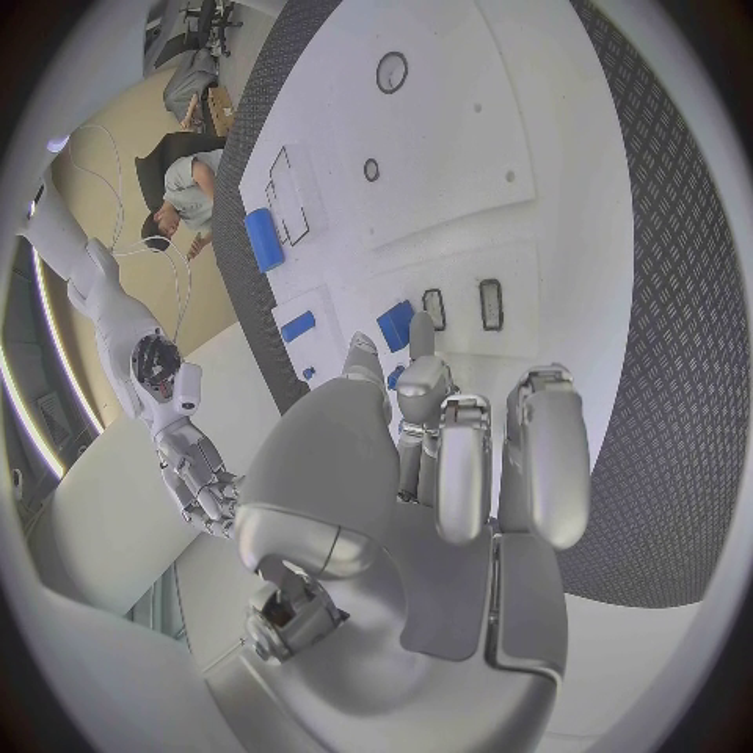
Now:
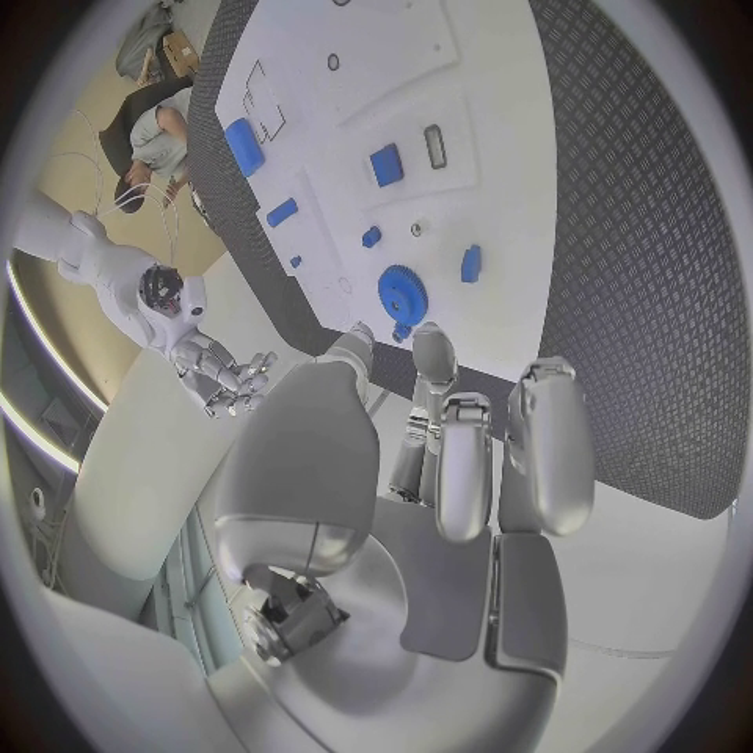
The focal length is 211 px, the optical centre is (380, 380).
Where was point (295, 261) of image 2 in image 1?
[308, 372]
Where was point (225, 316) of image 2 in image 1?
[232, 383]
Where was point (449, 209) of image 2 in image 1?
[495, 374]
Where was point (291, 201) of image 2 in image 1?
[308, 315]
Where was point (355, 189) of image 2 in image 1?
hidden
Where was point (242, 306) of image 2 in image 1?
[250, 378]
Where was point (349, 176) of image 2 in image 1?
[377, 309]
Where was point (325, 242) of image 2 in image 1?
[343, 368]
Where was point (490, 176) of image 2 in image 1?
[550, 347]
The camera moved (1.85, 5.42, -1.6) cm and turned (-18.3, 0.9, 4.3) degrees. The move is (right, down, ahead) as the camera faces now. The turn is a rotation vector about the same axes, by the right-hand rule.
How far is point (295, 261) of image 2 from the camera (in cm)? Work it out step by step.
Match in image 1: (308, 372)
Lens distortion: too large to triangulate
Depth ≈ 26.8 cm
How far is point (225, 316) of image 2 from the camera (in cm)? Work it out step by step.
Match in image 1: (232, 383)
Lens distortion: too large to triangulate
Depth ≈ 114.8 cm
